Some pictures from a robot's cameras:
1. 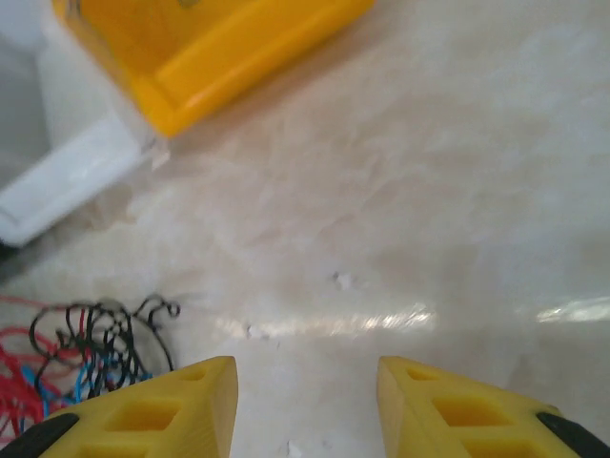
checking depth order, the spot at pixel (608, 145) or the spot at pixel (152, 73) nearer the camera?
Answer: the spot at pixel (608, 145)
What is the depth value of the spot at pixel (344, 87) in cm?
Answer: 18.7 cm
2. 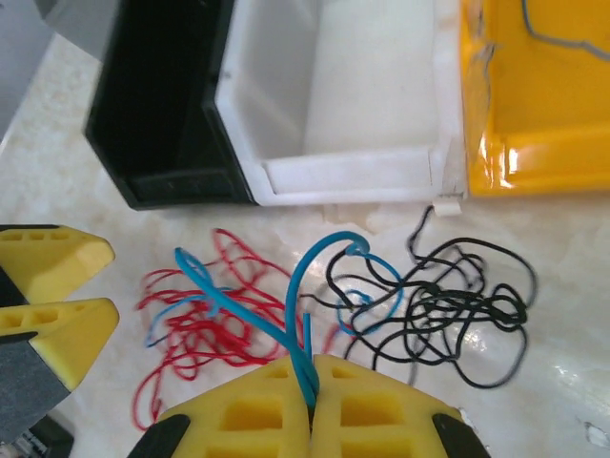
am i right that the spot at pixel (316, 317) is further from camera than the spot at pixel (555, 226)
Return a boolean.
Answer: true
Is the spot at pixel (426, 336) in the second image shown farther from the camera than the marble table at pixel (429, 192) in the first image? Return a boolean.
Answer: true
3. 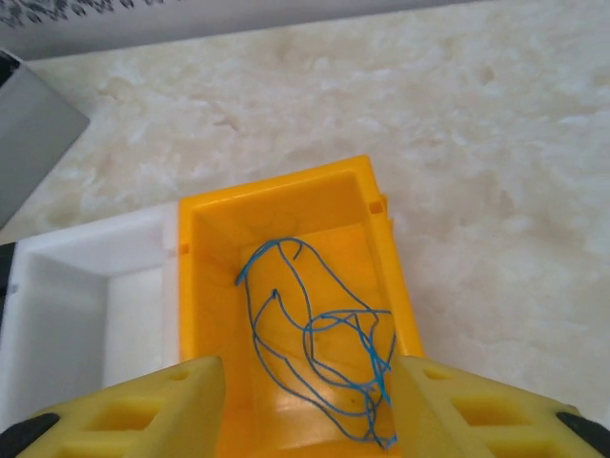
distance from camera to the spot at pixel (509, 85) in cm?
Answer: 29.7 cm
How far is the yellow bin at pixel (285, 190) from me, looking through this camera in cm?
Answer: 22.1 cm
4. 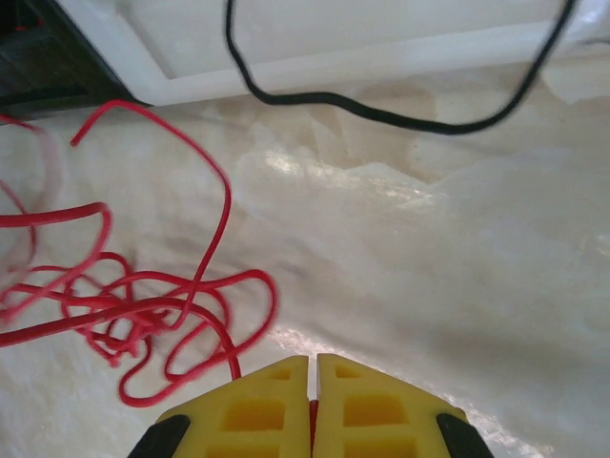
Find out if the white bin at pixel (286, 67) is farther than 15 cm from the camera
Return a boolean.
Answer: false
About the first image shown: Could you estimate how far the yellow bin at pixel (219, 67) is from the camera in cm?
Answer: 17.3 cm
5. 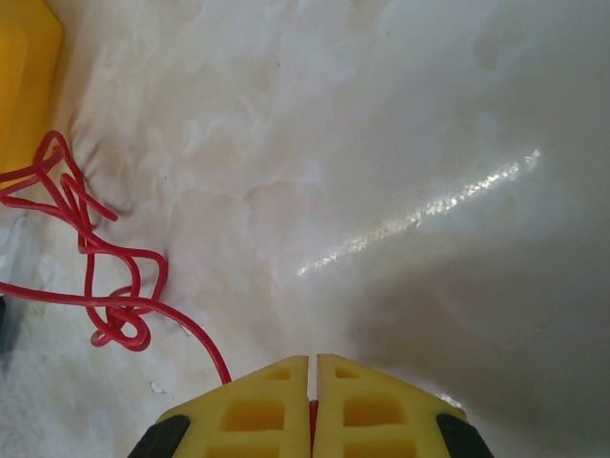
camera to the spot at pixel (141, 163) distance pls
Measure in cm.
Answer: 14.4 cm
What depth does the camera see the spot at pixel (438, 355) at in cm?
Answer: 8.9 cm
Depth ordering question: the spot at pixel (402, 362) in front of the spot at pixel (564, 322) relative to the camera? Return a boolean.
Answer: false
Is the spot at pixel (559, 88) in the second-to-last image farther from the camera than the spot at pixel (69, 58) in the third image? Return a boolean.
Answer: false
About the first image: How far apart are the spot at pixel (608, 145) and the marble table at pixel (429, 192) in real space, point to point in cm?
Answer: 6.6 cm
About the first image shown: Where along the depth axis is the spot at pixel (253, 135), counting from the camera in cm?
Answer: 20.4 cm
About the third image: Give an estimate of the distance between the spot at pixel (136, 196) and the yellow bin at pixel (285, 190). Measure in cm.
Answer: 18.8 cm
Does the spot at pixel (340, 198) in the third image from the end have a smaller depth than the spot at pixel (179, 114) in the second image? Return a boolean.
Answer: true
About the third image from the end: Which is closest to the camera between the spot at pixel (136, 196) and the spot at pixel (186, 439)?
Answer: the spot at pixel (186, 439)
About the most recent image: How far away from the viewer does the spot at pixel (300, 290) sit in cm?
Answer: 11.0 cm
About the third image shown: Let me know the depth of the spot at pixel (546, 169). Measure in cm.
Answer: 26.7 cm
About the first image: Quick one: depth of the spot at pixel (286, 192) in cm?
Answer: 19.0 cm
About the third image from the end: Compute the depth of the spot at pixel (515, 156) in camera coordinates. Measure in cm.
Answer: 27.6 cm
